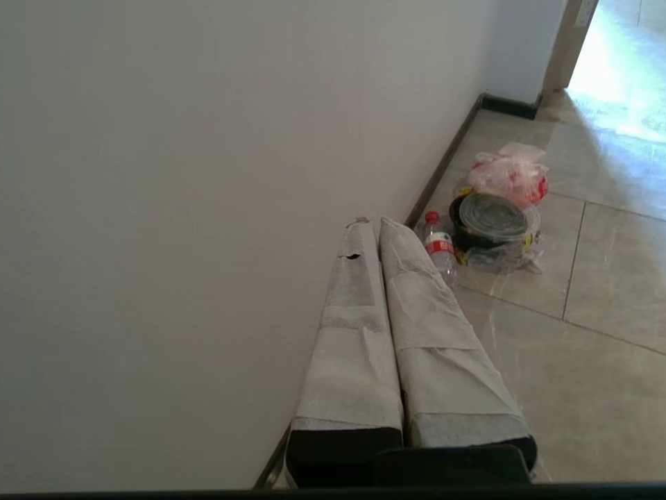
From where the picture was taken, the point at (652, 428) is about 29.1 in away.
The picture puts the point at (641, 473) at a depth of 27.4 in.
The camera sees the point at (665, 243) at a depth of 40.8 in.
Of the point at (587, 451) and the point at (248, 326), the lower depth value goes to the point at (248, 326).
The point at (563, 169) lies at roughly 49.2 in from the camera.
Looking through the camera, the point at (302, 107) is about 18.3 in away.
